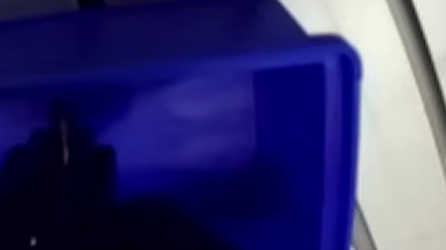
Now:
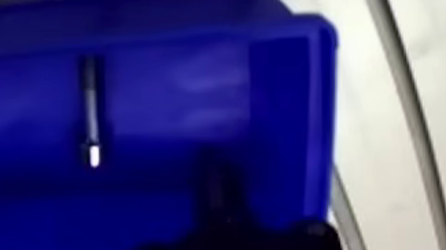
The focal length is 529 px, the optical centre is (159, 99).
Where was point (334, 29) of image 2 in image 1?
[356, 55]
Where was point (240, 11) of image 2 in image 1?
[241, 32]
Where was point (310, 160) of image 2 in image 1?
[329, 210]
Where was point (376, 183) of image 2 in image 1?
[401, 211]
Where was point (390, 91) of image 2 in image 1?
[417, 110]
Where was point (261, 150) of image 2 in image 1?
[271, 184]
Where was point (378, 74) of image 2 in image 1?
[403, 92]
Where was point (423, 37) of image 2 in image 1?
out of view
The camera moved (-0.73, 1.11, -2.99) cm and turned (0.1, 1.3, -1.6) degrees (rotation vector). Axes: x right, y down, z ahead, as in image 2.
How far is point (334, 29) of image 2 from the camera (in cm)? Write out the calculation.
Match in image 1: (356, 55)
Lens distortion: too large to triangulate
Depth ≈ 13.8 cm
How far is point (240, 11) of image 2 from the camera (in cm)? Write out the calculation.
Match in image 1: (241, 32)
Lens distortion: small
Without the rotation = (241, 32) rotated by (-0.1, -1.3, 1.6) degrees = (231, 35)
Parallax in y = 35 − 11 = 24 px
Pixels from centre = 35 − 99 = -64 px
Depth = (focal length × move down − pixels from centre × move ahead) / parallax = (529 × 1.11 − (-64) × (-2.99)) / 24 = (587.19 − 191.36) / 24 = 395.83 / 24 = 16.5 cm
